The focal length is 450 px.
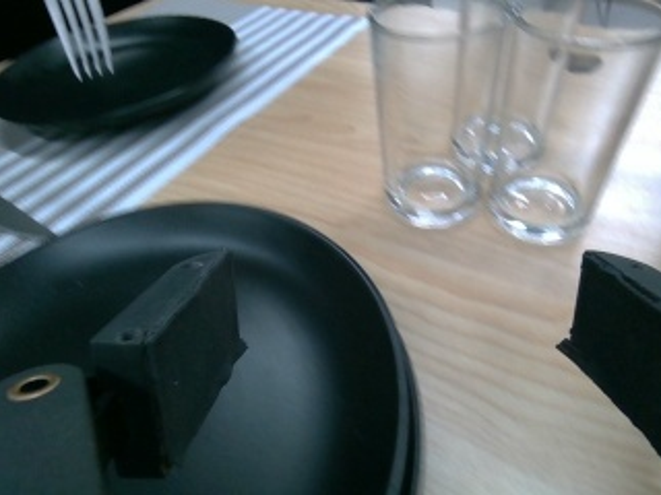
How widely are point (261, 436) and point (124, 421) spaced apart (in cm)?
12.3

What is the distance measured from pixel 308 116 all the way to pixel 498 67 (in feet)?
0.629

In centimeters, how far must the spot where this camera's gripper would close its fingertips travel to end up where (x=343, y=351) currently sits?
8.0

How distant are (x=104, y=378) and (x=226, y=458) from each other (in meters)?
0.130

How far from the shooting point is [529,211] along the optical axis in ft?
0.743

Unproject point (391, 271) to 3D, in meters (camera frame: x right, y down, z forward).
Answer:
(0.033, 0.013, 0.238)

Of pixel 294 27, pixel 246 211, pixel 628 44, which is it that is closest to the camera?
pixel 628 44

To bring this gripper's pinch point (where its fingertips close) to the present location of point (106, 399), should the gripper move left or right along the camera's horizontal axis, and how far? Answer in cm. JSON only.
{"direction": "left", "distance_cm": 4.9}

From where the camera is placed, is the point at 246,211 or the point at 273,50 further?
the point at 273,50

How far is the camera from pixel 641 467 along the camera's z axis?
15.6 cm

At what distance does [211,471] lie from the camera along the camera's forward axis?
0.175 metres

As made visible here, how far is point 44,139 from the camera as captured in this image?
38.2 cm

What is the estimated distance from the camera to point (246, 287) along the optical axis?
0.223 metres

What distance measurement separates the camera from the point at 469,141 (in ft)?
0.704

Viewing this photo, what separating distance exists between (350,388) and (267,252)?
0.082m

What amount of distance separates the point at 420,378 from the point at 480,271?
0.069m

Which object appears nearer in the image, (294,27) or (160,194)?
(160,194)

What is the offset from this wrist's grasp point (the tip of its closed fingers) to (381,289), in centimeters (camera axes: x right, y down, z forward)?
(0.8, 1.5, 11.9)

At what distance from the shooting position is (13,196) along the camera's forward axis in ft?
1.081

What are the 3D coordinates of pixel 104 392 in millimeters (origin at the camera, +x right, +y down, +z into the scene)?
(-31, 20, 65)

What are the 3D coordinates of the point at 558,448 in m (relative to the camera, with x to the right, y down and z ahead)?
(0.088, 0.078, 0.165)

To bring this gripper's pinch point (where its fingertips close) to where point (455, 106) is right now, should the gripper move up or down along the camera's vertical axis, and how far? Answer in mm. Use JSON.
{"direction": "up", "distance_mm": 70}

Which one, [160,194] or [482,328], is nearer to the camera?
[482,328]

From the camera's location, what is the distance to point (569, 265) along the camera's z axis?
22.4 centimetres

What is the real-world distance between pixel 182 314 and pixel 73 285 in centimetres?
18.7

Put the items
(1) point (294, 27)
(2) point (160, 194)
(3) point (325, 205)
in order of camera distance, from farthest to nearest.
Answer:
(1) point (294, 27) → (2) point (160, 194) → (3) point (325, 205)

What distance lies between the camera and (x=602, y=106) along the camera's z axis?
17.6 cm
